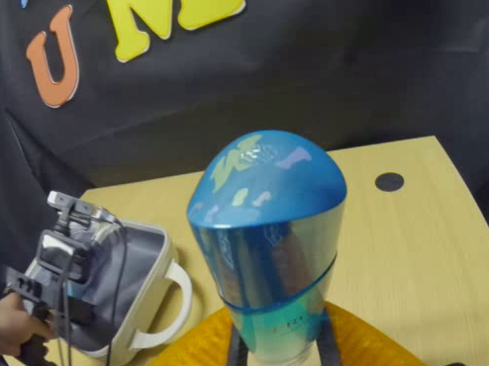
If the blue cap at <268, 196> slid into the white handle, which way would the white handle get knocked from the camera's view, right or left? Left
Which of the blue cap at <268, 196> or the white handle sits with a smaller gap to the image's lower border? The white handle
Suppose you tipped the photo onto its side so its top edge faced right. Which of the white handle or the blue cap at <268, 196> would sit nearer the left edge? The white handle
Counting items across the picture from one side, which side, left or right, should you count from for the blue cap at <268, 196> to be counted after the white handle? Left
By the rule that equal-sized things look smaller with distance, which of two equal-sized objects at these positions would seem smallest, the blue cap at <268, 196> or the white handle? The white handle
